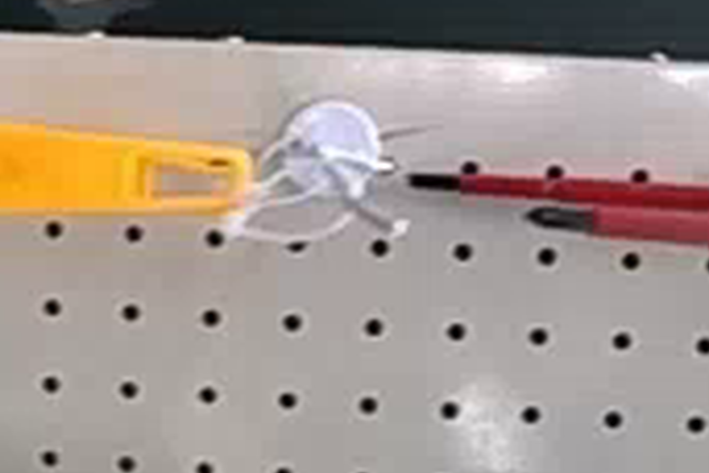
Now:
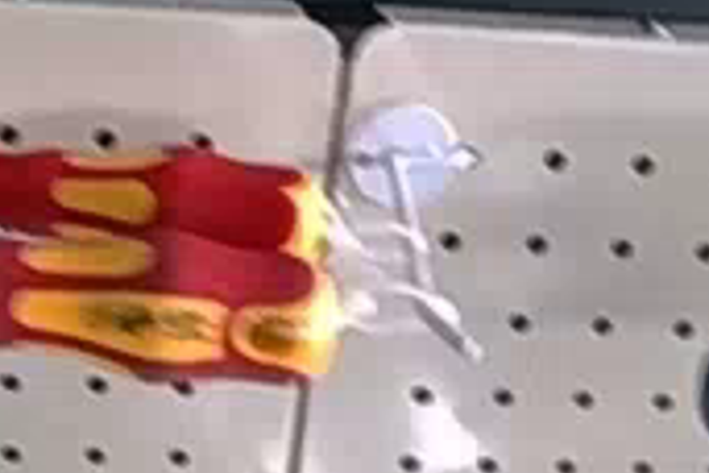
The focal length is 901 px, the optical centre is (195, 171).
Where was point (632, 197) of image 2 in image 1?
out of view
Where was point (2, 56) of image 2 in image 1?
out of view
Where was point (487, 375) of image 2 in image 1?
out of view
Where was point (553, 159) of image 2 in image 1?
out of view
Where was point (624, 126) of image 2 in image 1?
out of view
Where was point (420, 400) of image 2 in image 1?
out of view
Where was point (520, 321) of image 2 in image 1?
out of view
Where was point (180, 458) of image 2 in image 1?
out of view
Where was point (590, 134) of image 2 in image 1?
out of view
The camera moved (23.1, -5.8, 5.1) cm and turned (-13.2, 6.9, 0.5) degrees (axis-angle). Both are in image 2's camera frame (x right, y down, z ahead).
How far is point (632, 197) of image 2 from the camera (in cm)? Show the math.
Match in image 1: out of view, so can't triangulate
Estimated depth ≈ 29.0 cm
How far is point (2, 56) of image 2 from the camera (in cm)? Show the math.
Match in image 1: out of view, so can't triangulate
Estimated depth ≈ 26.5 cm
